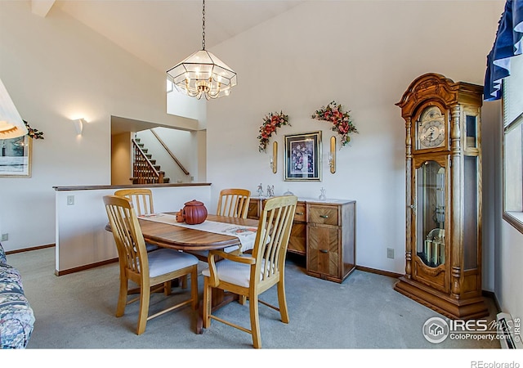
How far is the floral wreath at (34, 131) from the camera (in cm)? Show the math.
Edge pixels: (23, 122), (44, 136)
Actual size ≈ 39.1 cm
Size in the image = √((44 − 23)² + (136 − 122)²) = 25 px
Focal length ≈ 270 px
Distance = focal length × actual size ÷ size in the image = 270 × 39.1 ÷ 25 = 422.3 cm
